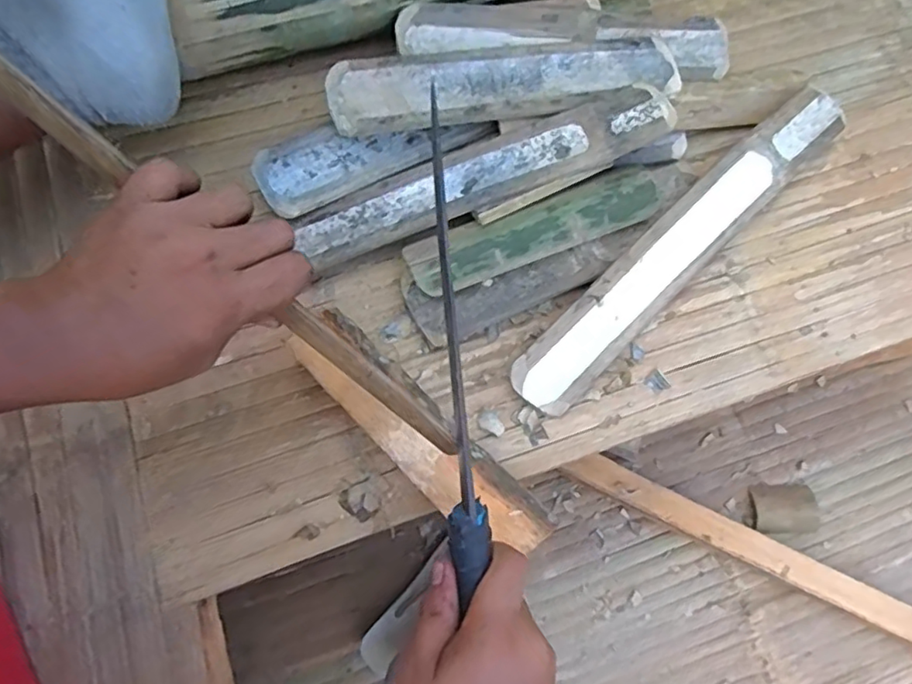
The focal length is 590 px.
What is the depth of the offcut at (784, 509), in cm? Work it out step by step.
Endpoints: (750, 508), (819, 508)
True span ≈ 10.9 cm
Span in the image = 819 - 750 = 69 px
Distance from the camera = focal length * true span / span in the image = 590 * 10.9 / 69 = 93.2 cm
